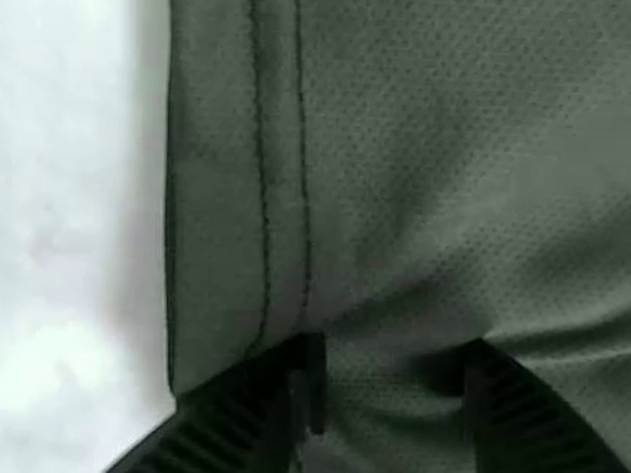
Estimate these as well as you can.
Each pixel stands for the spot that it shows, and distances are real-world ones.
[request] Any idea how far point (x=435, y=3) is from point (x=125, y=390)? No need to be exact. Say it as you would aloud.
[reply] ninety-nine millimetres
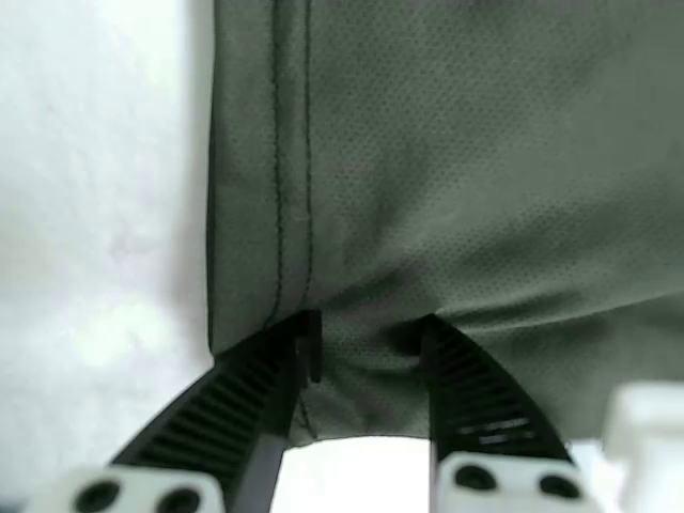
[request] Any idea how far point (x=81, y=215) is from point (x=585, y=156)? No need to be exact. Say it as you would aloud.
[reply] one hundred thirty-one millimetres
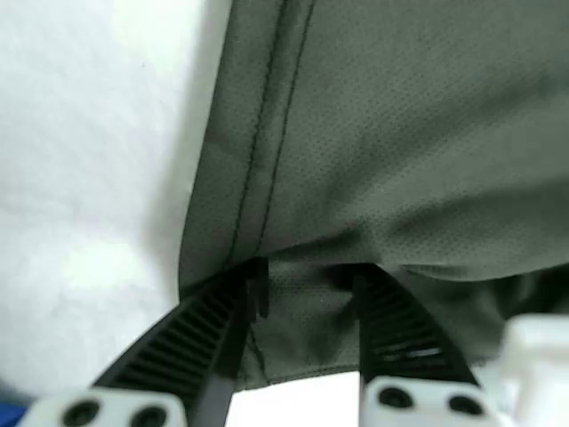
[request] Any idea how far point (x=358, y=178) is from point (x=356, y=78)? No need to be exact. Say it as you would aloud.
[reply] twenty-seven millimetres
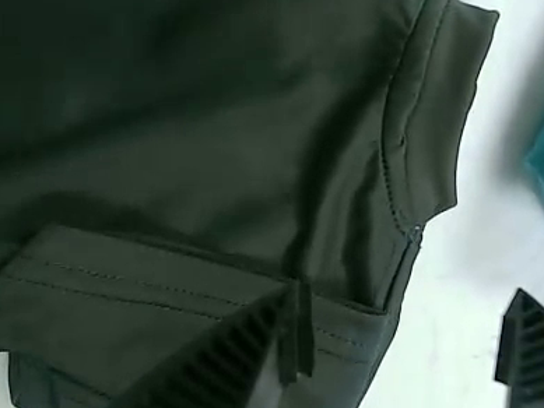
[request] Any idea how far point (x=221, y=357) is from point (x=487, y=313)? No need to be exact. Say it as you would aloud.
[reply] one hundred fifty-two millimetres
